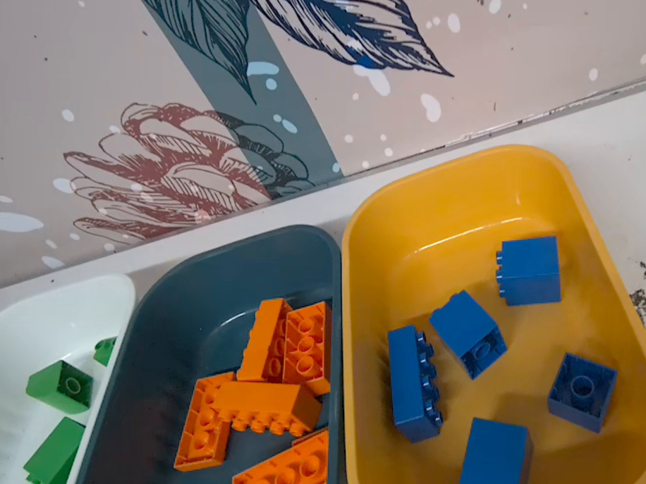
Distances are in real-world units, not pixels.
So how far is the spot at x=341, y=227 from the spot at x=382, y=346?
6.2in
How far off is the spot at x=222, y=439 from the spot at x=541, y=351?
9.1in
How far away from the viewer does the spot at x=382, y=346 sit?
12.9in
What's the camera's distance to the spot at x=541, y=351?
11.3in
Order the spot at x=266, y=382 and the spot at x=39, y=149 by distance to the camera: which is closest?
the spot at x=266, y=382
